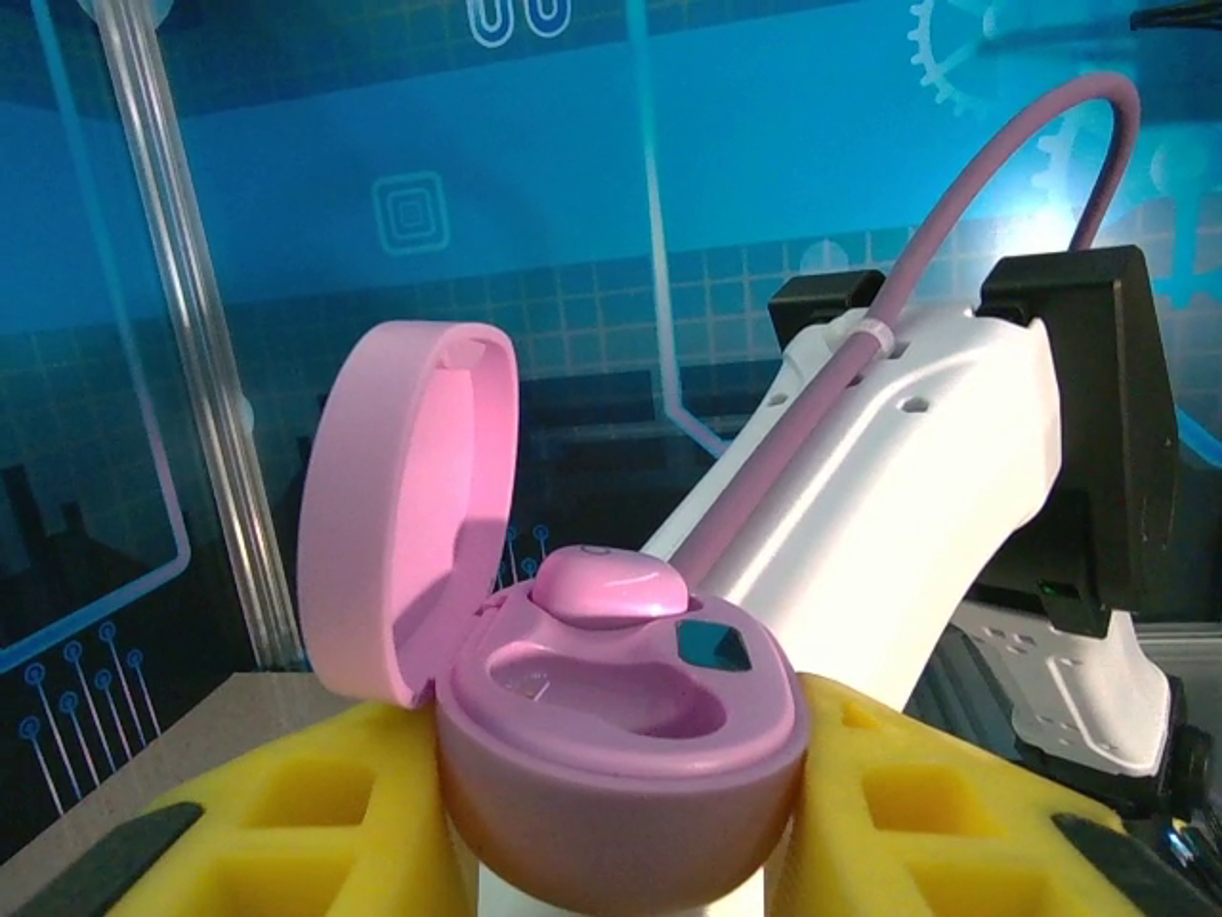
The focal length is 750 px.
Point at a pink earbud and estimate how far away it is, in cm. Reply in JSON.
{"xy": [608, 585], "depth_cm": 8.6}
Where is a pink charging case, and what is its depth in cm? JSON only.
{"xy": [575, 744], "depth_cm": 6.4}
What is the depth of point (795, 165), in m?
0.67
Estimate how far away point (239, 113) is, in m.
0.74
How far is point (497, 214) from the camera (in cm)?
72.6
